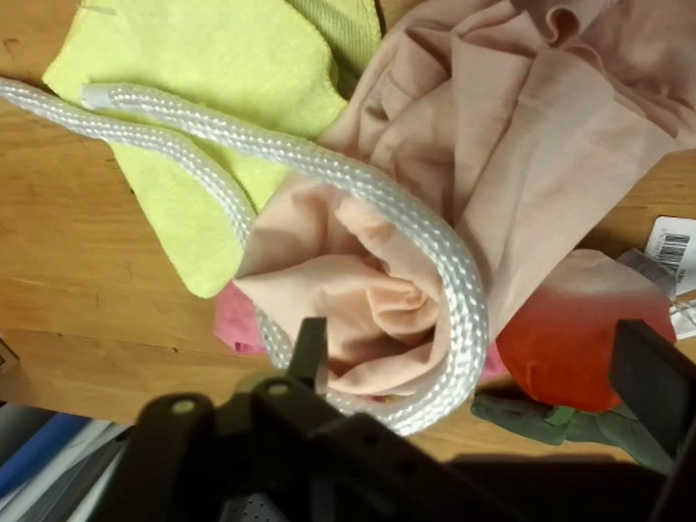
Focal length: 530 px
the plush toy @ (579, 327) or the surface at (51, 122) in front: the plush toy @ (579, 327)
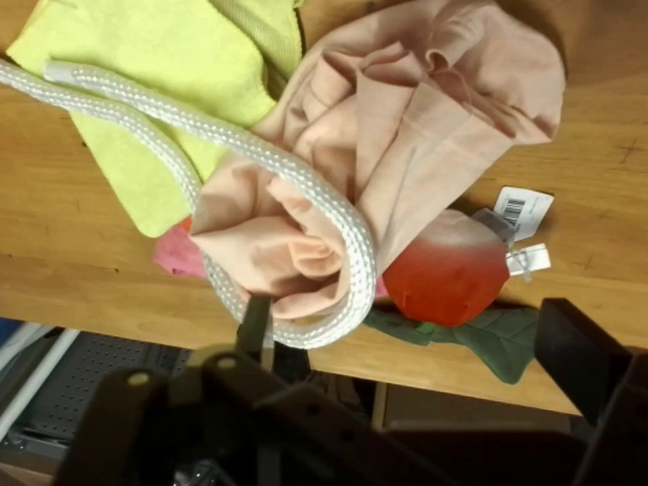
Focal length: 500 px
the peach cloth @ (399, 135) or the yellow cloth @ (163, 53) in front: the peach cloth
